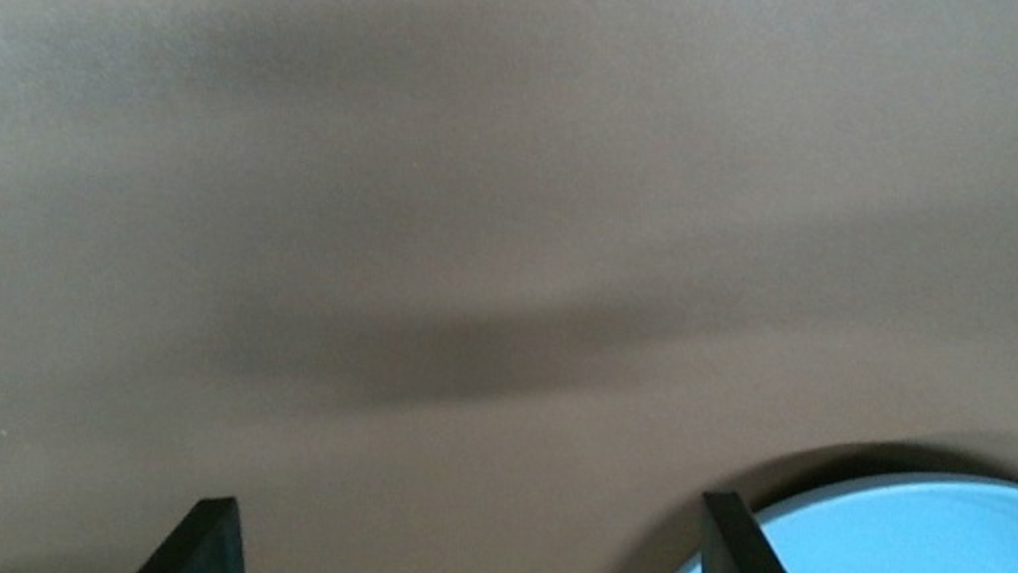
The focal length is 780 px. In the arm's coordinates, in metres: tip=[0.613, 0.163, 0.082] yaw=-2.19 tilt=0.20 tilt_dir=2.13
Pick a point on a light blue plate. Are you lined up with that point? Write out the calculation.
Light blue plate: pixel (952, 551)
Spot straight below the gripper: (507, 331)
Gap right in the picture ~ 0.147 m
Gap up in the picture ~ -0.077 m
Picture right, in the arm's axes = (cos(yaw), sin(yaw)) = (cos(-2.19), sin(-2.19)) = (-0.580, -0.814)
Picture up, in the arm's axes = (-sin(yaw), cos(yaw)) = (0.814, -0.580)
Move = gap right * picture right + gap up * picture up = 0.147 * (-0.580, -0.814) + (-0.077) * (0.814, -0.580) = (-0.148, -0.075) m
Goal = tip + move = (0.613, 0.163) + (-0.148, -0.075) = (0.465, 0.088) m
Distance to move = sqrt((-0.148)**2 + (-0.075)**2) = 0.166 m
Lined up (within 0.02 m)? 0.166 >= 0.02, so no
